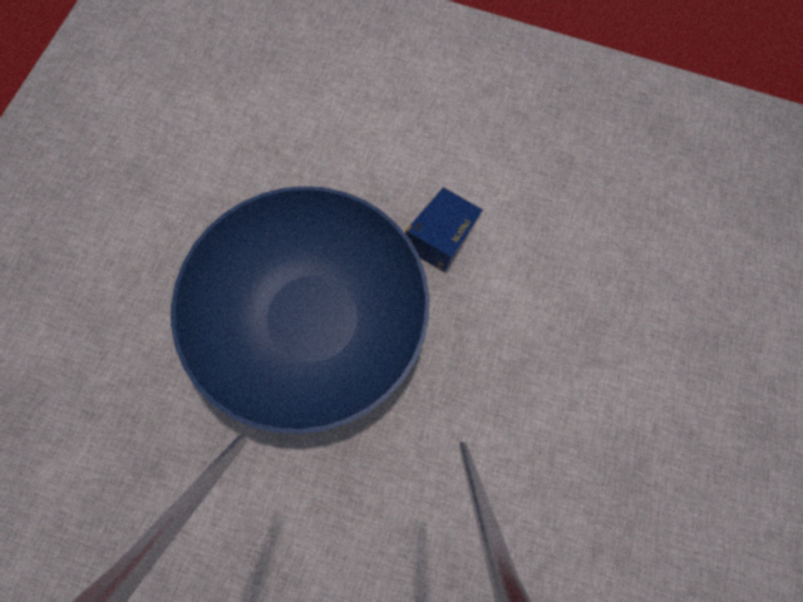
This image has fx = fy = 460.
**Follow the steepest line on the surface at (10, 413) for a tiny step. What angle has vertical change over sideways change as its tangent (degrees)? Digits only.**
0

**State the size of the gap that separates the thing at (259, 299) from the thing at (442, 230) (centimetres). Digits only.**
1.1

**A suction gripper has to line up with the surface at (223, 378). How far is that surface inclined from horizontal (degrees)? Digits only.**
55

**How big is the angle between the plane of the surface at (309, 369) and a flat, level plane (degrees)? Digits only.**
8

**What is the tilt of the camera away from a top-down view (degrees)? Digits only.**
16

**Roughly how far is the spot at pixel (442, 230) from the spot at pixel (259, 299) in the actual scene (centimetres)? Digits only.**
15.5

